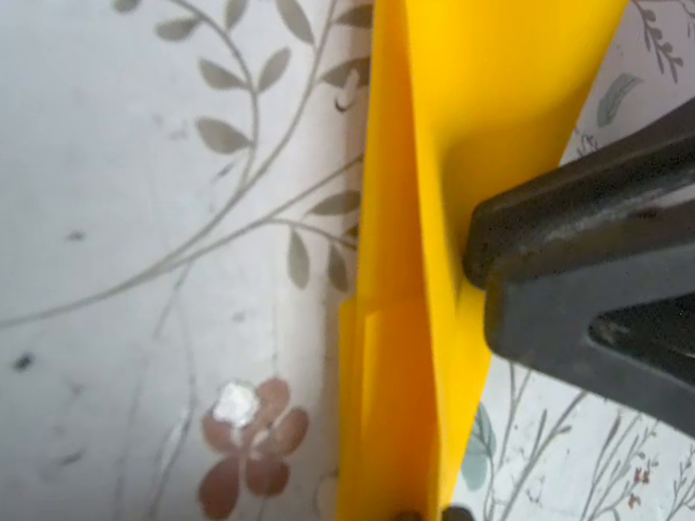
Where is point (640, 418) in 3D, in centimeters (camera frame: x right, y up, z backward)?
(7.9, -4.0, -14.9)

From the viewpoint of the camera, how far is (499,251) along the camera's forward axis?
0.097 metres

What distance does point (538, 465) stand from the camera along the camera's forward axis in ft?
0.404

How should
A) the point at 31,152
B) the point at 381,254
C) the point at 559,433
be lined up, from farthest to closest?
the point at 559,433 → the point at 381,254 → the point at 31,152

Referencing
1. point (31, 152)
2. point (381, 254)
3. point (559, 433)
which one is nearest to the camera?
point (31, 152)

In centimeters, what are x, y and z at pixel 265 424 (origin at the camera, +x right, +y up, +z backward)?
(-1.1, -2.1, -8.5)

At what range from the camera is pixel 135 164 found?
0.072 m

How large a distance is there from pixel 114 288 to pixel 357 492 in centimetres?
4.7

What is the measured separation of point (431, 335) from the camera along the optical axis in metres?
0.098

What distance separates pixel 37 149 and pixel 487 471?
0.091 meters

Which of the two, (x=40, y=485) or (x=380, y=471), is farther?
(x=380, y=471)

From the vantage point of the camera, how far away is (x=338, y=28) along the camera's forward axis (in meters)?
0.086

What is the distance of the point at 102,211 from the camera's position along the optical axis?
0.233 feet

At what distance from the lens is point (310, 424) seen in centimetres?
9.0

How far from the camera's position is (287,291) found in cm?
8.5

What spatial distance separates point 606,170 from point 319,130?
4.8 cm

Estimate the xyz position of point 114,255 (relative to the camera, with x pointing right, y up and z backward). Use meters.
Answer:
(-0.026, 0.001, -0.072)

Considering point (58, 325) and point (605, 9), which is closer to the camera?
point (58, 325)

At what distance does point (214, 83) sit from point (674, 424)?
0.288 feet

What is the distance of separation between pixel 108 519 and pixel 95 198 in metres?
0.035

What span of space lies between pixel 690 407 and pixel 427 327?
0.046 metres

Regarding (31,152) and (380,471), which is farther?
(380,471)

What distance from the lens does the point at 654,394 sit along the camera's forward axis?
0.297 feet
